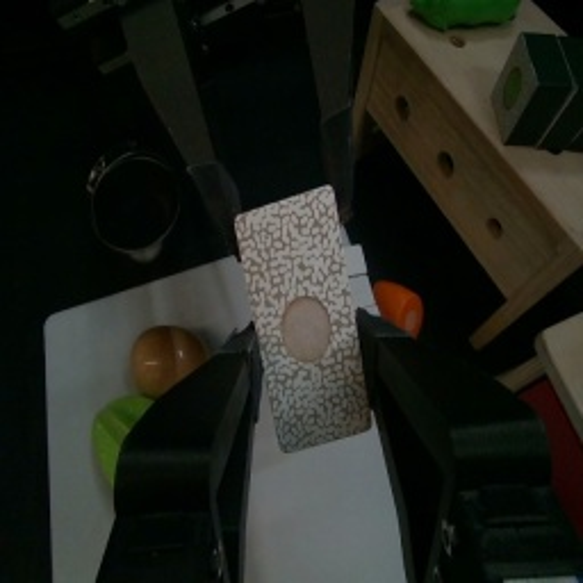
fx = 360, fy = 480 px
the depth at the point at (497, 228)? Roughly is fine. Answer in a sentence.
It's 215 mm away.
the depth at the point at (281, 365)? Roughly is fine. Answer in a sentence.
It's 128 mm away.
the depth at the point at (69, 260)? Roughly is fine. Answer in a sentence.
It's 318 mm away.
